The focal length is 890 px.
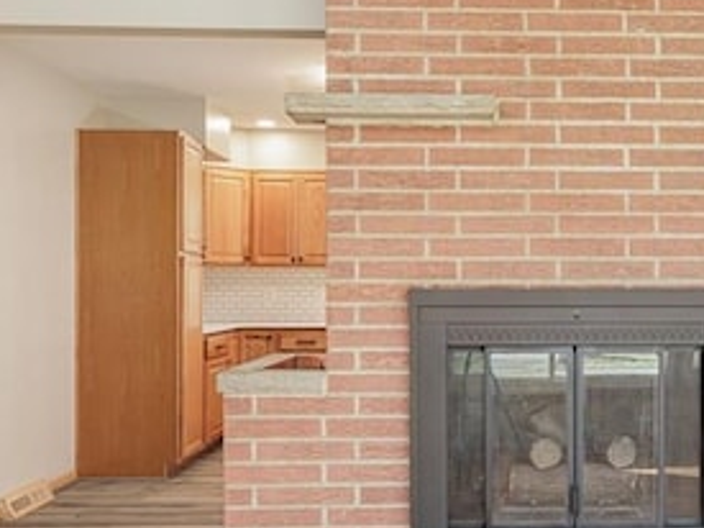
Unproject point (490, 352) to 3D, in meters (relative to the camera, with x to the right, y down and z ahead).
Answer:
(0.41, 0.26, 2.60)

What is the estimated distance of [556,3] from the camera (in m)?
2.61

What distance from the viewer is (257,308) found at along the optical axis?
7.45 metres

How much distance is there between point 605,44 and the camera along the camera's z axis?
2584 mm

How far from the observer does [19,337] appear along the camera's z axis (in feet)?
17.1

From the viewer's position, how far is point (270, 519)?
2.67 metres

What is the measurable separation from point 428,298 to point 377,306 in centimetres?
16

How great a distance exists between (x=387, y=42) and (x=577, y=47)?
1.85 ft

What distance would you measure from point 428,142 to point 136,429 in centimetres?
372

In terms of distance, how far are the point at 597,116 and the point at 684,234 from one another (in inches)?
17.3

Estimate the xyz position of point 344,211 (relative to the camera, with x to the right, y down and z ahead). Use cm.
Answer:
(-1, -15, 268)

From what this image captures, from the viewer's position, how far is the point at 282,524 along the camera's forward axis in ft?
8.76

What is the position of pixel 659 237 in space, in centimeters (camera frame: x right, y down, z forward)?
(92, -8, 254)

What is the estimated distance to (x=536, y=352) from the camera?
8.46ft

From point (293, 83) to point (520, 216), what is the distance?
332 cm

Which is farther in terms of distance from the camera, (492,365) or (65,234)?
(65,234)

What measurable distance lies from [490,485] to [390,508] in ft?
0.98

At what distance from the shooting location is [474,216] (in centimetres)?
262

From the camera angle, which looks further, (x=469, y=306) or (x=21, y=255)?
(x=21, y=255)

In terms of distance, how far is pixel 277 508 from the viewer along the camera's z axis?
8.76ft

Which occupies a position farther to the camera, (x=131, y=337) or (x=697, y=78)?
(x=131, y=337)
